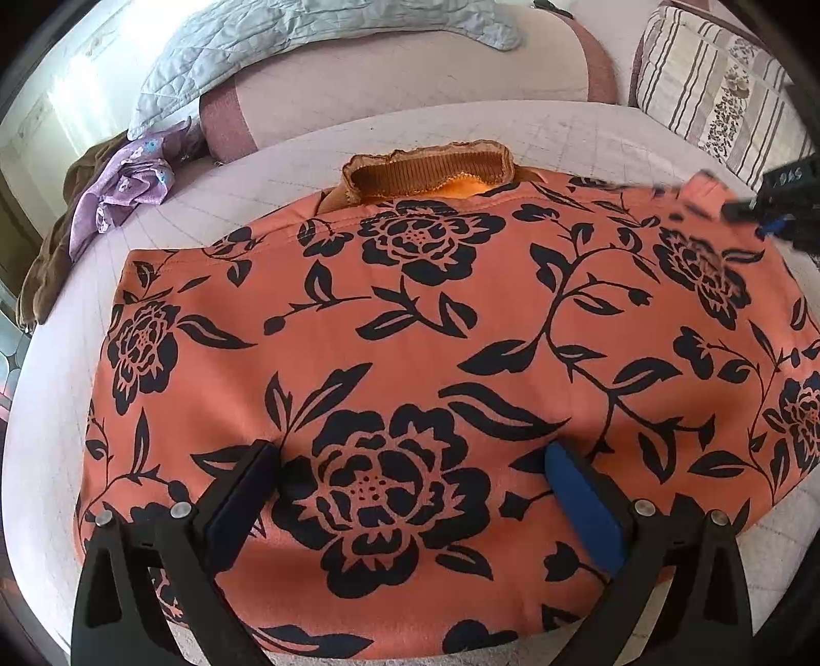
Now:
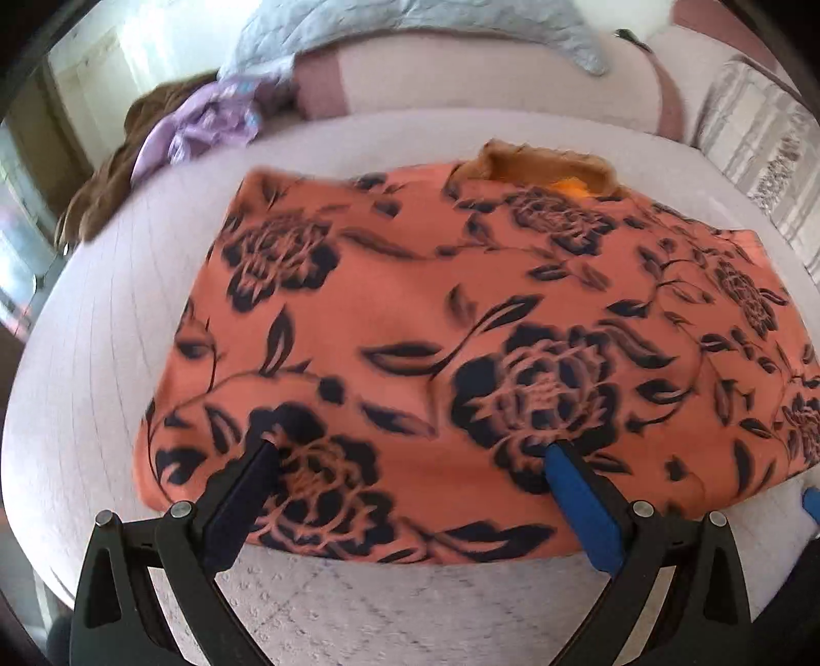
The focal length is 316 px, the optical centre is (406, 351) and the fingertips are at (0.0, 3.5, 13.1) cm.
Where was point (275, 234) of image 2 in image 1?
[139, 329]
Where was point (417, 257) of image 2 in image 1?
[240, 344]
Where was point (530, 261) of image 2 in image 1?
[369, 311]
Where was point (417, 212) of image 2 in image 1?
[263, 273]
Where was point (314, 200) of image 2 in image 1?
[180, 277]
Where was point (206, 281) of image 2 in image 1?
[101, 380]
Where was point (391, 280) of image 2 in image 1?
[215, 377]
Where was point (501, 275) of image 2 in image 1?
[329, 343]
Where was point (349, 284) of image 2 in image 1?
[184, 384]
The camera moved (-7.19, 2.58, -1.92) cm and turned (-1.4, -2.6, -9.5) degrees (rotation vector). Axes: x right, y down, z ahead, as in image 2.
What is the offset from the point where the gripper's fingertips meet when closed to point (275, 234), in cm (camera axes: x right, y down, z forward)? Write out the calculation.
Same point in image 1: (139, 329)
Lens distortion: too large to triangulate
Estimated depth: about 16.6 cm
Right of the camera: about -7.7 cm
Down from the camera: about -6.9 cm
Offset = (right, down, depth) - fingertips = (-7.7, -6.9, 16.6) - (0.0, 3.5, 13.1) = (-7.7, -10.4, 3.5) cm
Would closing now pinch that exact spot? no
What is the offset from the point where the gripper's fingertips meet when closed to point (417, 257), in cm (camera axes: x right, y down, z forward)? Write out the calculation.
Same point in image 1: (240, 344)
Lens distortion: too large to triangulate
Estimated depth: about 14.9 cm
Right of the camera = (x - centre x) * depth / focal length = (417 - 406) * 14.9 / 316 = 0.5 cm
Down from the camera = (y - centre y) * depth / focal length = (257 - 351) * 14.9 / 316 = -4.4 cm
Offset = (right, down, depth) - fingertips = (0.5, -4.4, 14.9) - (0.0, 3.5, 13.1) = (0.5, -7.9, 1.8) cm
Would closing now pinch that exact spot? no
